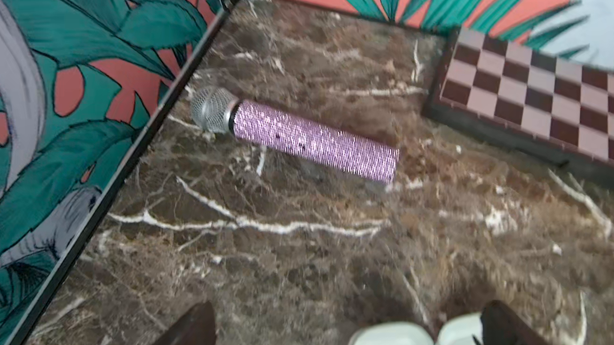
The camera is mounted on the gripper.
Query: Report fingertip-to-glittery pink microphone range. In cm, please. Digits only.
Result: 25.2
